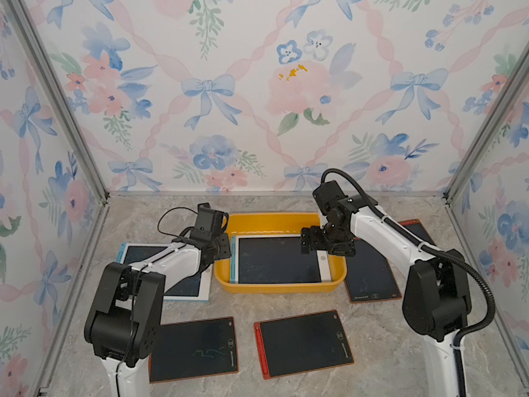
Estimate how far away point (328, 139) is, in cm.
110.7
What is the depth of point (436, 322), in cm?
58.2
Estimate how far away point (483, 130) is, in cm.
105.1
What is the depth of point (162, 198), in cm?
121.9
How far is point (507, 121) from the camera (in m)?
1.001
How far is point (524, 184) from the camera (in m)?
0.929
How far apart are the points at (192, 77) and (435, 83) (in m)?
0.643
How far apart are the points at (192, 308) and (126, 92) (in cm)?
60.8
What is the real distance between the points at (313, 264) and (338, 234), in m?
0.236
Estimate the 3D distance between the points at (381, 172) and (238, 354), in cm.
74.1
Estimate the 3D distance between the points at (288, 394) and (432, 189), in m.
0.858
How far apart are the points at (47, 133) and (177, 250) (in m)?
0.571
